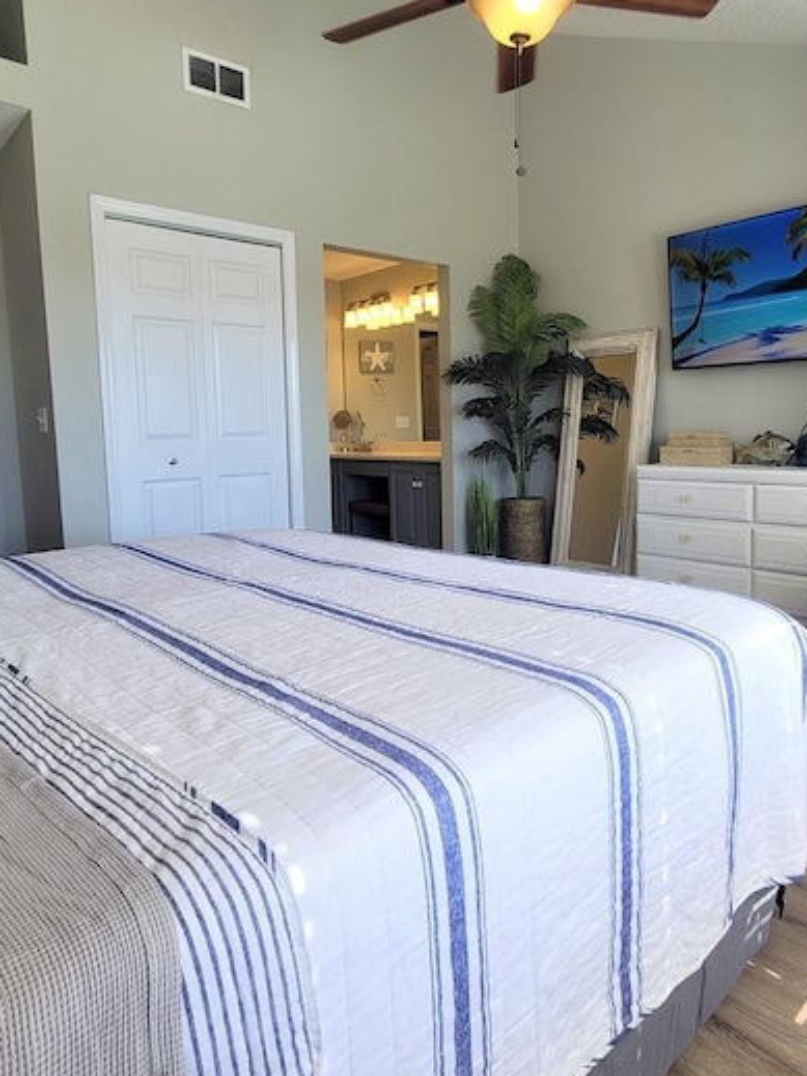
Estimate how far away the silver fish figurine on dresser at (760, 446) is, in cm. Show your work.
Endpoints: (733, 447), (795, 451)
Physical span: about 34.0 cm
Span in pixels = sqrt((795 - 733)^2 + (451 - 447)^2) = 62 px
Focal length: about 750 px
Depth = focal length * physical span / span in pixels = 750 * 34.0 / 62 = 411.3 cm
